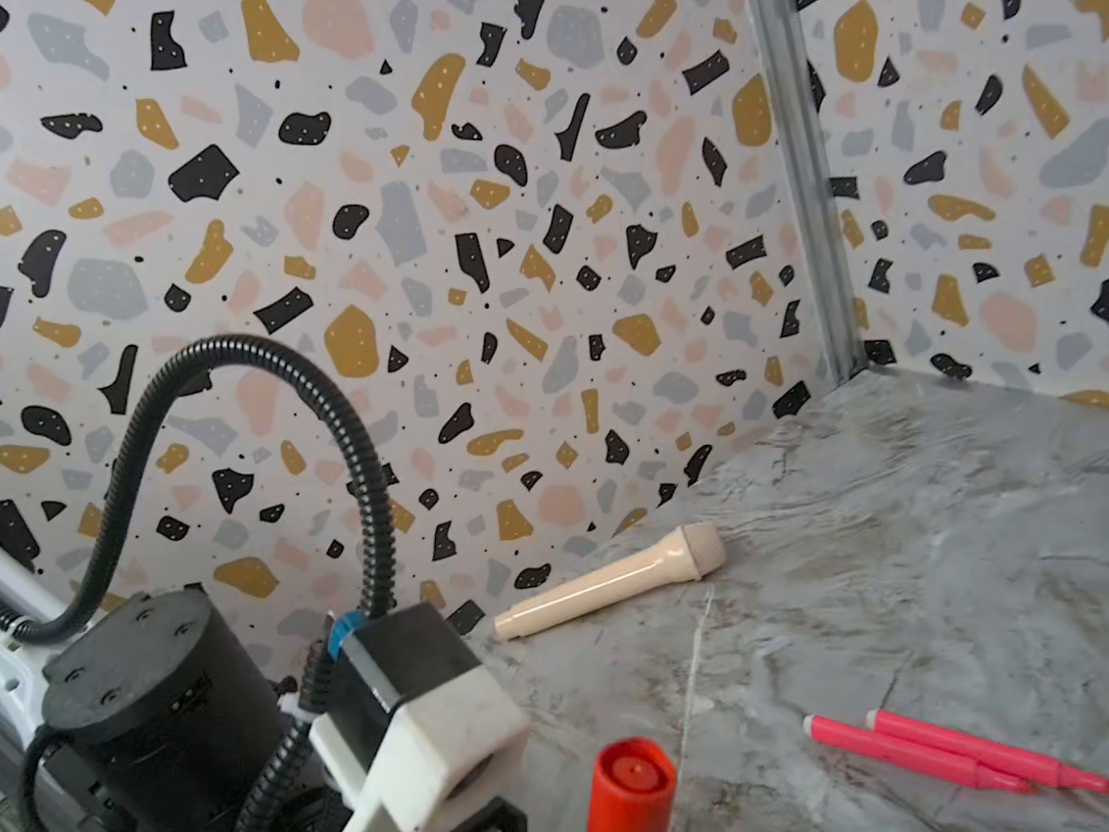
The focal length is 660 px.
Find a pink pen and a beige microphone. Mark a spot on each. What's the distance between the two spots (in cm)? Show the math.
Pink pen: pixel (1047, 771), depth ≈ 35.7 cm
Beige microphone: pixel (688, 555), depth ≈ 59.7 cm
Offset across the image ≈ 16.2 cm
Depth offset = 59.7 - 35.7 = 24.0 cm
Total distance = √(offset across the image² + depth offset²) = √(16.2² + 24.0²) = 29.0 cm
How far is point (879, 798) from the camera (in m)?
0.396
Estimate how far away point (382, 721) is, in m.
0.158
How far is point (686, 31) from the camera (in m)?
0.680
